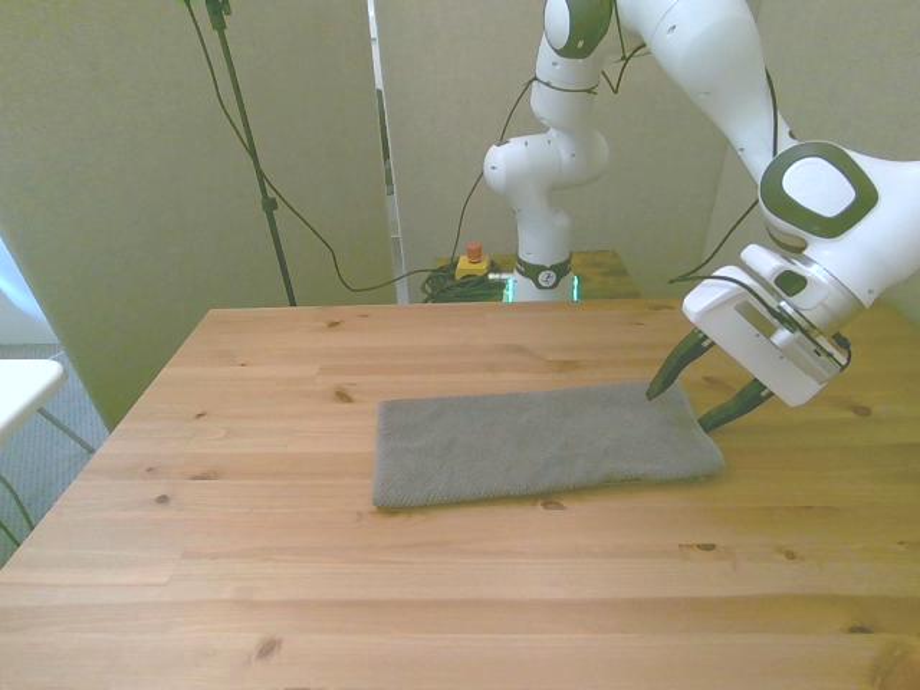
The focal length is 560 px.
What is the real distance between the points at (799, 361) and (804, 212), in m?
0.166
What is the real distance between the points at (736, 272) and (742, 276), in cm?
1.2
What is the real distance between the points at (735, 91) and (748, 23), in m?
0.073
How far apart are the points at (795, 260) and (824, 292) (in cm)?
5.1
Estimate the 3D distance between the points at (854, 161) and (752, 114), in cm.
18.0
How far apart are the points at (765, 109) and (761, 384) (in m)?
0.341
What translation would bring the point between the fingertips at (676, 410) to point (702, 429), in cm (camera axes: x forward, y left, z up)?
0.5, -3.3, -2.3
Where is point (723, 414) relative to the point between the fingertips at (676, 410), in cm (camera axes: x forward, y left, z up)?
-0.9, -5.3, -0.4
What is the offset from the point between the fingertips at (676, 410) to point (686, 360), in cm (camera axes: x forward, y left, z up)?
-4.6, 0.7, 6.2
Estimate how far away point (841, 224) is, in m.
0.557
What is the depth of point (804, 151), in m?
0.577
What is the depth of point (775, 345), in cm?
61.6
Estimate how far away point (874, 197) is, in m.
0.547
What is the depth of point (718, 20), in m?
0.630
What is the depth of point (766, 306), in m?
0.592
